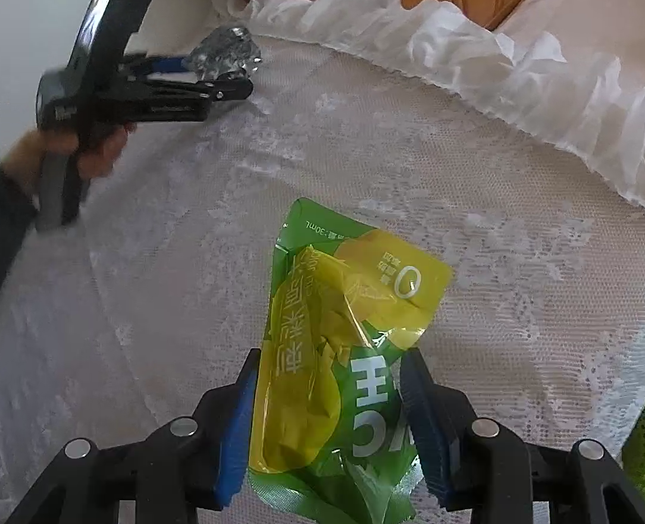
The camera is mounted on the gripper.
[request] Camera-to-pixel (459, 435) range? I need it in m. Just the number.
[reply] 0.071
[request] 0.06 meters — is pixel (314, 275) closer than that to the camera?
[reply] no
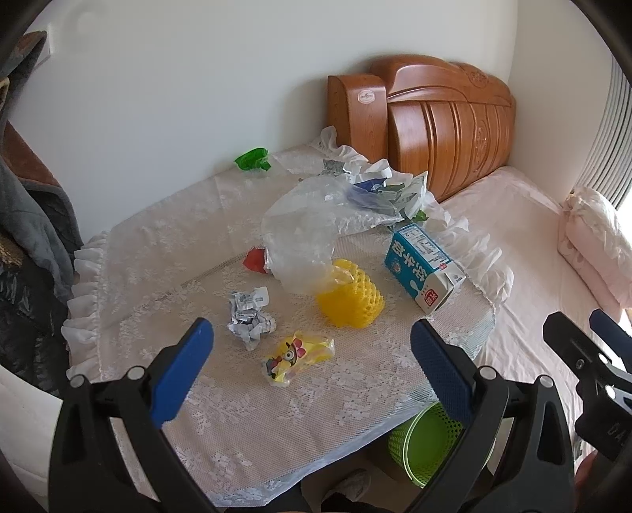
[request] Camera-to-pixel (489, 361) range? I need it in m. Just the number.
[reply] 0.501
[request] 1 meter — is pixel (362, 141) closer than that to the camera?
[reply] yes
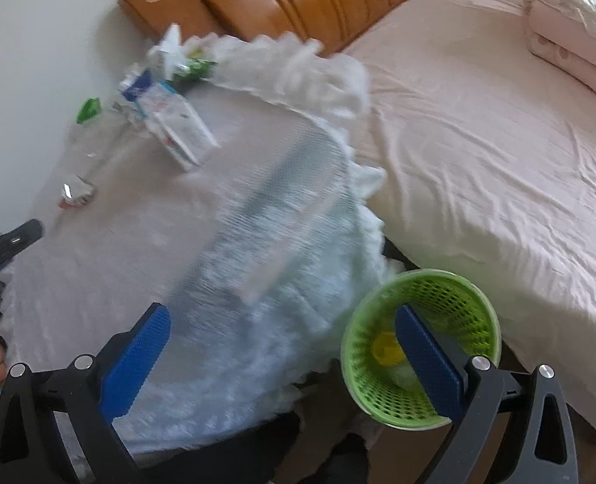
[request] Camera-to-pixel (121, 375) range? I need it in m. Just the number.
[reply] 0.066
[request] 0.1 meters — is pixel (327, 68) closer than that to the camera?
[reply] no
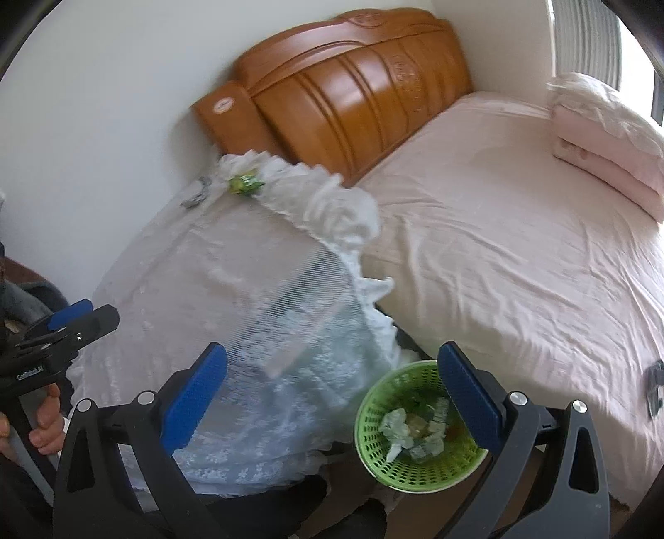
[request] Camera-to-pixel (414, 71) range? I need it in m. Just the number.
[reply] 0.772
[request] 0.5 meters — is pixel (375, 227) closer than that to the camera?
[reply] yes
